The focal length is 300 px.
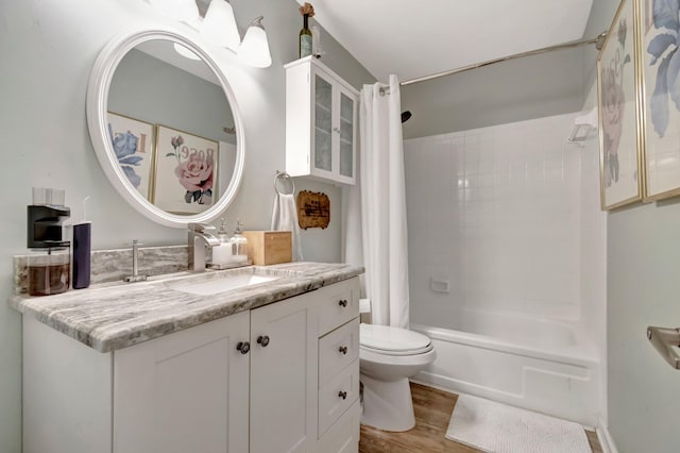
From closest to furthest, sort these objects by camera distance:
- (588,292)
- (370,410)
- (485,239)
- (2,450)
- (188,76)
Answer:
(2,450)
(188,76)
(370,410)
(588,292)
(485,239)

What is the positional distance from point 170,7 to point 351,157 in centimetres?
126

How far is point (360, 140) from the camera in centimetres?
217

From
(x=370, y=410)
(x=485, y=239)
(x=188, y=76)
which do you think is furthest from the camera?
(x=485, y=239)

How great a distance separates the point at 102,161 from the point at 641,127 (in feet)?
5.88

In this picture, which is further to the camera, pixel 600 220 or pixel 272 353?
pixel 600 220

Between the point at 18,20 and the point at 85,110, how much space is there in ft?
0.83

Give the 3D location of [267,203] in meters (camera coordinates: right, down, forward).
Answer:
(-0.40, -0.13, 1.68)

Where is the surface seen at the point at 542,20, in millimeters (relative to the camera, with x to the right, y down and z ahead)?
(1362, -1383, 2033)

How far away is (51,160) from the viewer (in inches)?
35.7

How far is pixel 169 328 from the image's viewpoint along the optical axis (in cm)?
62

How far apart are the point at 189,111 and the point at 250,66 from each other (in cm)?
48

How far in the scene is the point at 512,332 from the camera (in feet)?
8.22

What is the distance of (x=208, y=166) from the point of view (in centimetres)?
135

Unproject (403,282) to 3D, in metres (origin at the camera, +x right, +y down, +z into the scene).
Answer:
(0.43, 0.38, 2.05)

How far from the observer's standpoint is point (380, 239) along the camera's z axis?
2078 millimetres

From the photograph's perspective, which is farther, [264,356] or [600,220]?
[600,220]

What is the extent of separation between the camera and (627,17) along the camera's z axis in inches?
45.7

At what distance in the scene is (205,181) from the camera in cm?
134

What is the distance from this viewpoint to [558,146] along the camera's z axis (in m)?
2.41

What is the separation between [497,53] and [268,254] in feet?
8.03

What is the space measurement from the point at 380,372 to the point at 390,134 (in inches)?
58.6

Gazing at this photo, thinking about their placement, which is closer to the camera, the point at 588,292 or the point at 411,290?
the point at 588,292
